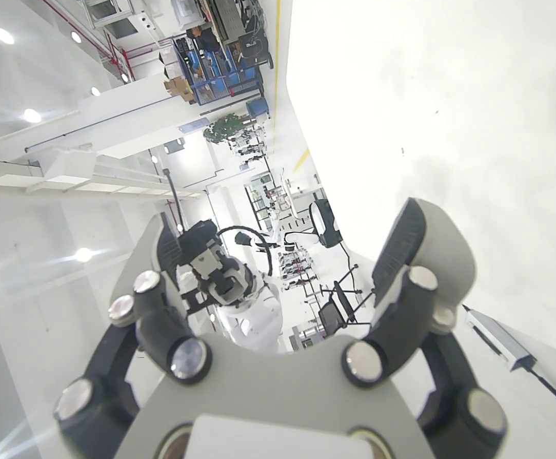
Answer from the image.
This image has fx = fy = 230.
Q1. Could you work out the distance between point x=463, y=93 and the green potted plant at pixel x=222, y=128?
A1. Somewhere around 6.43 metres.

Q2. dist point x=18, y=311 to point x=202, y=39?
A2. It comes to 5.58 metres.

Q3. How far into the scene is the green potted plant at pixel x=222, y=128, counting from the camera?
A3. 5.80 metres.

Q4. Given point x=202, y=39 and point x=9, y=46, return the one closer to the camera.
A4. Point x=202, y=39 is closer.

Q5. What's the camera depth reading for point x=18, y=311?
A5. Estimated at 4.10 metres.

